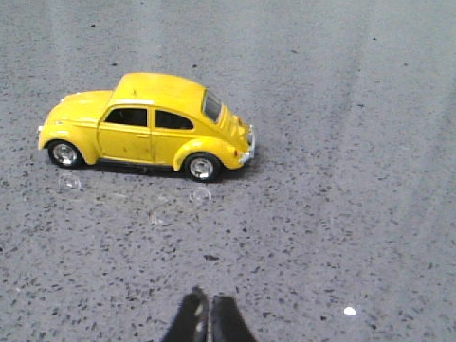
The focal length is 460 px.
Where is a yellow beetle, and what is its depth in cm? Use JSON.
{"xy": [158, 119], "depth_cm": 22.0}
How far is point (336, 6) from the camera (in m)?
0.50
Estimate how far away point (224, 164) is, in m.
0.23
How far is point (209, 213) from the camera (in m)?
0.21
